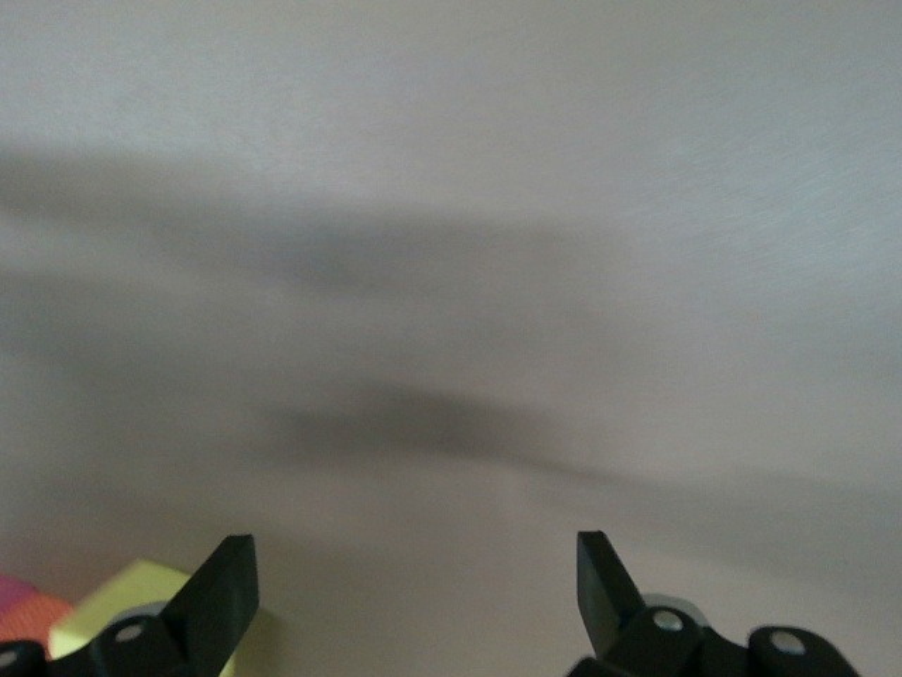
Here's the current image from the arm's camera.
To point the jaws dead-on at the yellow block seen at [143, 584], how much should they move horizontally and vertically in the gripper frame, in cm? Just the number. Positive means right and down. (-16.3, 9.3)
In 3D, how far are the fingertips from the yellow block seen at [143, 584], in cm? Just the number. 22.9
